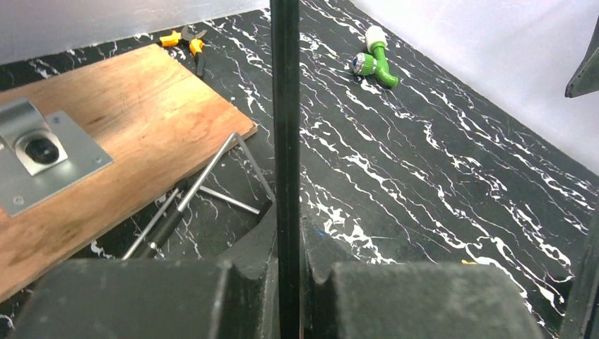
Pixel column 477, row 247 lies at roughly 40.1 centimeters from the camera.
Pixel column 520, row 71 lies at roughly 63.5 centimeters from the camera.
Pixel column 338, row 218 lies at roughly 37.6 centimeters from the camera.
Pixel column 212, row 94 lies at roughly 43.2 centimeters from the camera.
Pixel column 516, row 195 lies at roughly 48.2 centimeters from the camera.
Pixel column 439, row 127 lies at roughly 54.0 centimeters from the camera.
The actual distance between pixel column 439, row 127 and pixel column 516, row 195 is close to 16.3 centimeters.
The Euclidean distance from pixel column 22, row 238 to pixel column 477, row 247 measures 50.4 centimeters.
